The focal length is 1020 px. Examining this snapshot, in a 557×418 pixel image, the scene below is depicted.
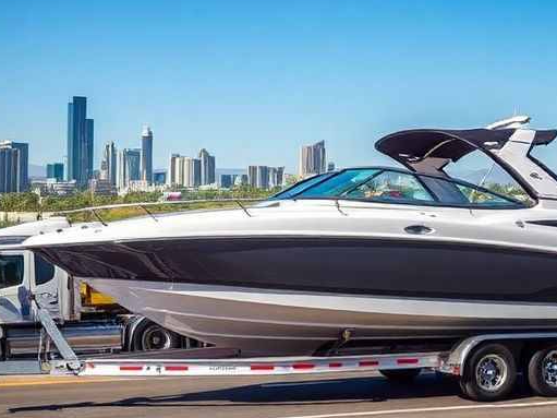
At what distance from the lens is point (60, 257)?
38.8 ft

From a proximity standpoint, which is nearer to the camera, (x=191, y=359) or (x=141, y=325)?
(x=191, y=359)

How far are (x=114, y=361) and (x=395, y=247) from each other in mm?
3560

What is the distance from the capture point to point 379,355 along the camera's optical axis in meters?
12.6

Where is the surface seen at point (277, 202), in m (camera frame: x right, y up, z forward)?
(-0.01, 0.08, 12.60)

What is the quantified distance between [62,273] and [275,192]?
4.68 m

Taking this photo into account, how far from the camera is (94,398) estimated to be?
13445mm

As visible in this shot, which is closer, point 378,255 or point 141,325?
point 378,255

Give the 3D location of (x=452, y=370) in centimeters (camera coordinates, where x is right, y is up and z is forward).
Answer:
(220, -203, 1277)

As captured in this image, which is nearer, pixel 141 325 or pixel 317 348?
pixel 317 348

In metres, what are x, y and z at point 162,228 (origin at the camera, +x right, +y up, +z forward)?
(-1.31, -0.22, 11.67)

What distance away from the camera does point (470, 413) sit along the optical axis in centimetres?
1241

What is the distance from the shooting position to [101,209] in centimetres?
1206

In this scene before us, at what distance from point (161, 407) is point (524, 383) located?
5.19 meters

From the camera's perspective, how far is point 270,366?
473 inches

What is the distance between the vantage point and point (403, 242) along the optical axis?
1228cm

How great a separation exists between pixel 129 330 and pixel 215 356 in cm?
354

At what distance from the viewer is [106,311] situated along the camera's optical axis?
17.3m

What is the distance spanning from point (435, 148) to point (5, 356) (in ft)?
24.3

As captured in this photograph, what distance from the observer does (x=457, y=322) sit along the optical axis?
42.0 feet

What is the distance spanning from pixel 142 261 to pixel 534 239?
5.04 meters
